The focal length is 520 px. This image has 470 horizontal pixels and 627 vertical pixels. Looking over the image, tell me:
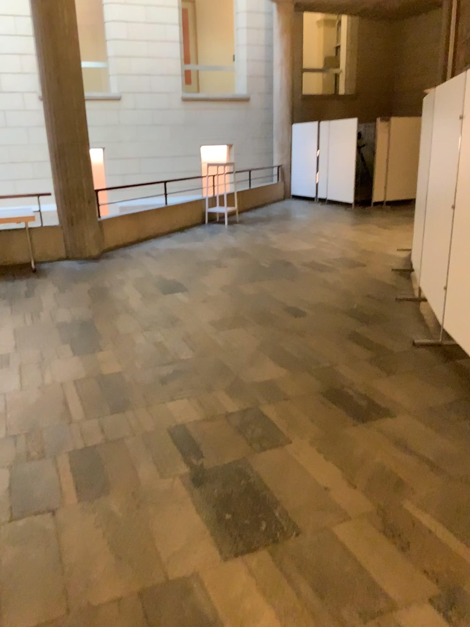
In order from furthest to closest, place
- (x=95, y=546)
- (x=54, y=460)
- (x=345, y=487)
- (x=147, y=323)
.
1. (x=147, y=323)
2. (x=54, y=460)
3. (x=345, y=487)
4. (x=95, y=546)

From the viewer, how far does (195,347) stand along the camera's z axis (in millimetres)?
4102

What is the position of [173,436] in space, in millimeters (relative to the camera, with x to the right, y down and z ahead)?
(-327, 702, 2834)

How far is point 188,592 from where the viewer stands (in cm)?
186

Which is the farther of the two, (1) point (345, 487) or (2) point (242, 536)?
(1) point (345, 487)

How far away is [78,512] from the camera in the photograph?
2283 mm

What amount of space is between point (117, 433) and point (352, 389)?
1503 millimetres

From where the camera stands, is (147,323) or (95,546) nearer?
(95,546)

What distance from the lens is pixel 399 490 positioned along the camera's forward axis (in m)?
2.37

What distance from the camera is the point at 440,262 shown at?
4359 millimetres

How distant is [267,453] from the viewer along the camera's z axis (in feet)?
8.81

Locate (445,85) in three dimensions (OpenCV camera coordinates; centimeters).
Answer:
(168, -176, 416)

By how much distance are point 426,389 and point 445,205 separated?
1655 mm

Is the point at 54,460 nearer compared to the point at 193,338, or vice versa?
the point at 54,460

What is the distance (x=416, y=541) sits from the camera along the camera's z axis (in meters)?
2.07

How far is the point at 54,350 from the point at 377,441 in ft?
8.50

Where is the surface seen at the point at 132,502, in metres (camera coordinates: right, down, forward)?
(-0.46, 0.88, 2.34)

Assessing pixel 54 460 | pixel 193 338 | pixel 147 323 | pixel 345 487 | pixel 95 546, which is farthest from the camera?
pixel 147 323

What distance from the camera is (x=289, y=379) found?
3.54 meters

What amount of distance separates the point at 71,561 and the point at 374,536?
1202mm

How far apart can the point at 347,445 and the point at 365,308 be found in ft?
7.90

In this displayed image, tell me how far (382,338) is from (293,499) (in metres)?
2.20

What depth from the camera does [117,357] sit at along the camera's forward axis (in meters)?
3.96
